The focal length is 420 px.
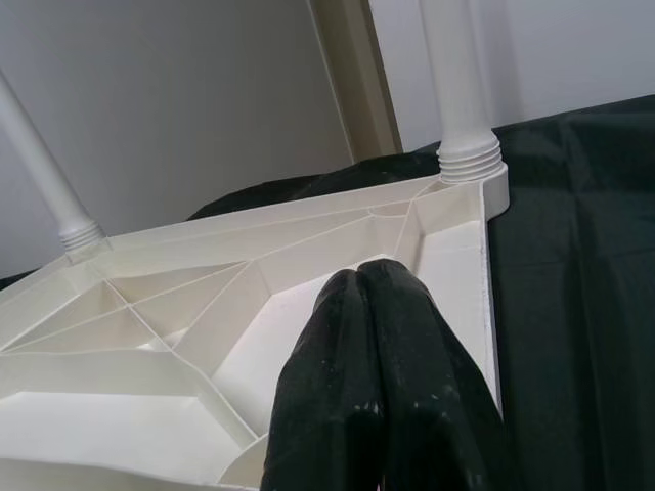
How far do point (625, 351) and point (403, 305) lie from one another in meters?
0.14

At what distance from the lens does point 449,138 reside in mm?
298

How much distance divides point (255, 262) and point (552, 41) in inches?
14.41

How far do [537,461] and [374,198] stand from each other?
20.1 cm

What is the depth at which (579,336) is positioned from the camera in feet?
0.59

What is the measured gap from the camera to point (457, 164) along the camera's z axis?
29.6 cm

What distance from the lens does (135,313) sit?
0.988 ft

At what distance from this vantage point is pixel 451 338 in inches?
2.67

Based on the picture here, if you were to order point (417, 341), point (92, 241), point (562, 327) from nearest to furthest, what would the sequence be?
1. point (417, 341)
2. point (562, 327)
3. point (92, 241)

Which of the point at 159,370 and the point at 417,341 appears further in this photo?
the point at 159,370

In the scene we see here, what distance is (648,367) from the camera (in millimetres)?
156

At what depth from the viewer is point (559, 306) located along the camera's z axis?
19.9 cm

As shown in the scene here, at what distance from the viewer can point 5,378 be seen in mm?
271

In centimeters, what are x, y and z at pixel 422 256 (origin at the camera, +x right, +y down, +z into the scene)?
(6.0, 1.1, 26.4)

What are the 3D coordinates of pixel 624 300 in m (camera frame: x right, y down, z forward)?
(0.136, 0.028, 0.188)

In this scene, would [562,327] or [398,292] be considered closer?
[398,292]

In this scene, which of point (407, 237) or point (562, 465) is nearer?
point (562, 465)

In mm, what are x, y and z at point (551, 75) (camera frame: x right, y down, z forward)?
(229, -169, 422)

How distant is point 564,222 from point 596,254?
1.76 inches

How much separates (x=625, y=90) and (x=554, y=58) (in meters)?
0.07

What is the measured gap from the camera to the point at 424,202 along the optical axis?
28.8cm

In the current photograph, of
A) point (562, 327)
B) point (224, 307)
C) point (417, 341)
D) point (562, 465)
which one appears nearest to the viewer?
point (417, 341)

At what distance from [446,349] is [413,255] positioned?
0.21 metres
